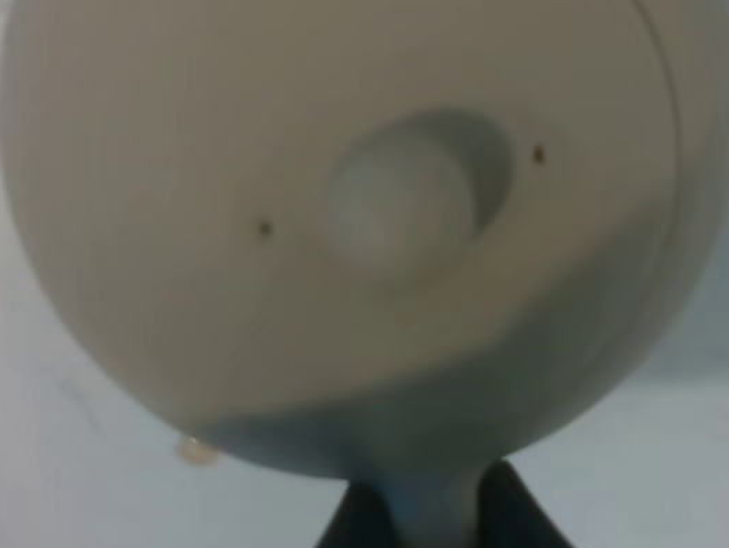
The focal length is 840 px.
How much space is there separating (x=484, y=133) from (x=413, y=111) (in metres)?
0.012

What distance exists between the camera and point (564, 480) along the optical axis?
0.187 meters

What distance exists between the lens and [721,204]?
155 millimetres

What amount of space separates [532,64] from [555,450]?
0.090 m

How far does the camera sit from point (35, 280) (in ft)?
0.589

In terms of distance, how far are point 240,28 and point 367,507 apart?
76mm

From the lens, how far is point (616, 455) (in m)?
0.182

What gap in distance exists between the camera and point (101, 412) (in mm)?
191

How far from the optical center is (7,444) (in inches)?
7.77

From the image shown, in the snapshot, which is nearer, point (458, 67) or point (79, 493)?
point (458, 67)

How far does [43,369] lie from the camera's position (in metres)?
0.188

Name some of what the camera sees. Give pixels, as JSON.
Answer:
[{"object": "round knob", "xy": [402, 207]}]

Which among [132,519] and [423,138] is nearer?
[423,138]

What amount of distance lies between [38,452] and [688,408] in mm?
145

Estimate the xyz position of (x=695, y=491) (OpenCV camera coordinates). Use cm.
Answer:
(7.3, 4.8, 18.4)

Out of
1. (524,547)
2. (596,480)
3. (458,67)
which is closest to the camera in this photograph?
(524,547)

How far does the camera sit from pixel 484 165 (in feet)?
0.440

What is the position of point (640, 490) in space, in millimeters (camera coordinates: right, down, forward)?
(61, 48, 185)
